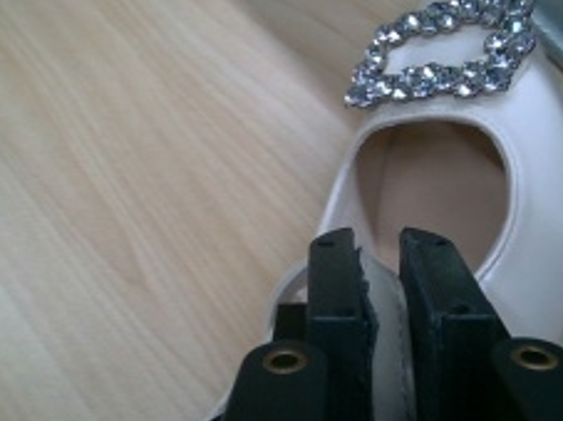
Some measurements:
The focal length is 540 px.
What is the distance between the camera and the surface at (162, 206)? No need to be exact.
21 cm
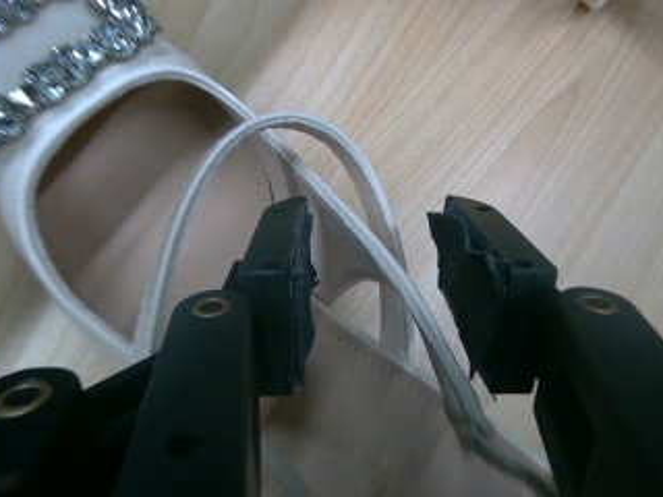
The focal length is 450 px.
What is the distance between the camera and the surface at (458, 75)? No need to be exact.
17 cm
